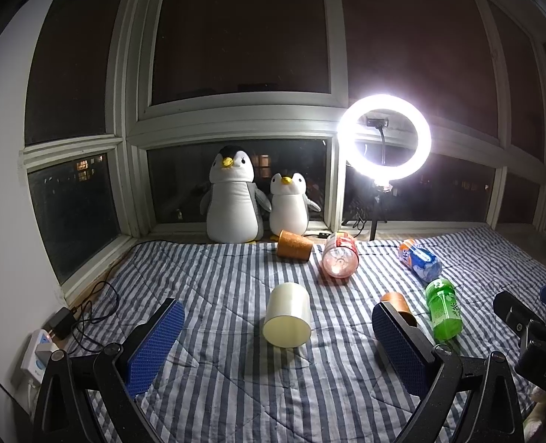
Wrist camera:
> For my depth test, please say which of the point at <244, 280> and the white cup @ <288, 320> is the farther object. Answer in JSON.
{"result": "point at <244, 280>"}
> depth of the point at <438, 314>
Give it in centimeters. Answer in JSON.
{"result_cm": 30.0}
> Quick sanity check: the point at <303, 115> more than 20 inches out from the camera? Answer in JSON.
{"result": true}
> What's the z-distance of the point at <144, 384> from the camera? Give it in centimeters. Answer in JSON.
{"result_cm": 6.3}
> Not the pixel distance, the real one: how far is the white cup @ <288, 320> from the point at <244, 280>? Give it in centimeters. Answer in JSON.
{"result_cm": 21.4}
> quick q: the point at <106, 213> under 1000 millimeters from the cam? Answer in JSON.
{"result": true}
